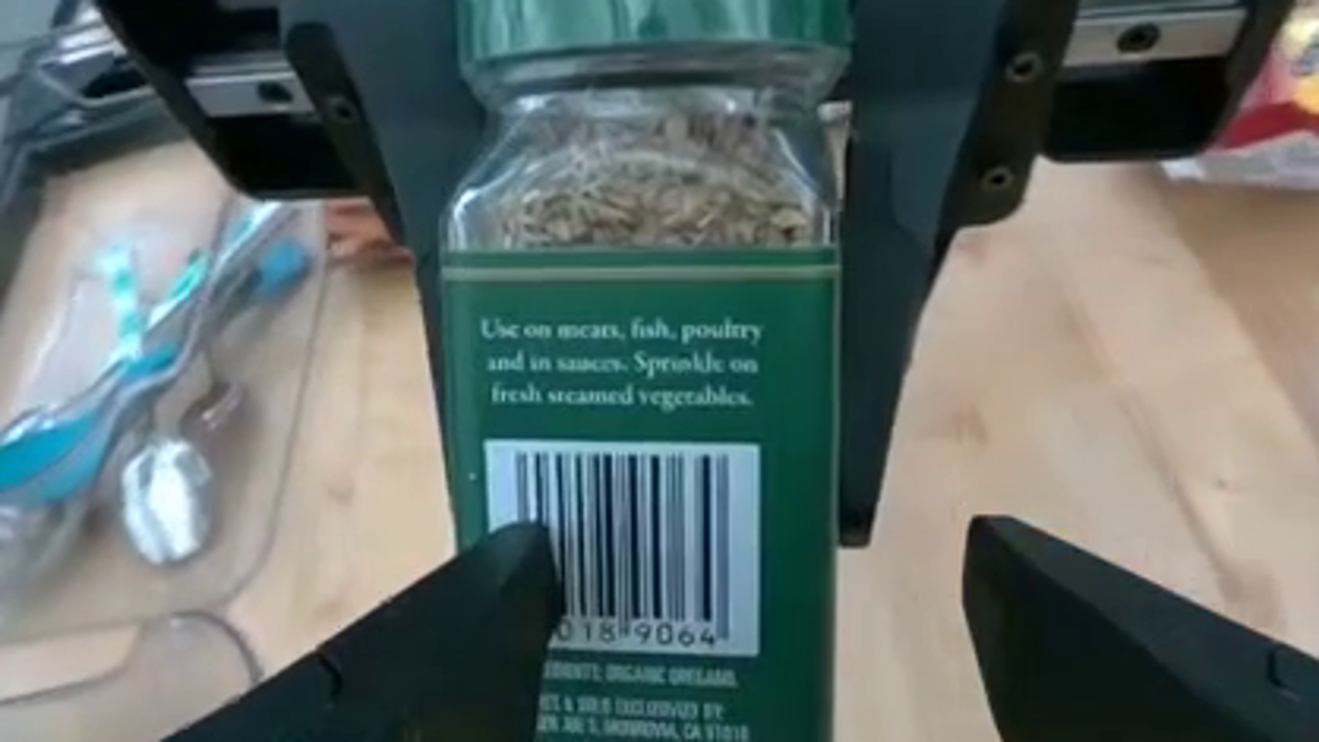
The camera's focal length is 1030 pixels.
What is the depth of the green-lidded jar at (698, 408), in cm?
11.0
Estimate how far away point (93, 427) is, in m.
0.408
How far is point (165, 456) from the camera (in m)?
0.406
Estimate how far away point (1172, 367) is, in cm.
34.5
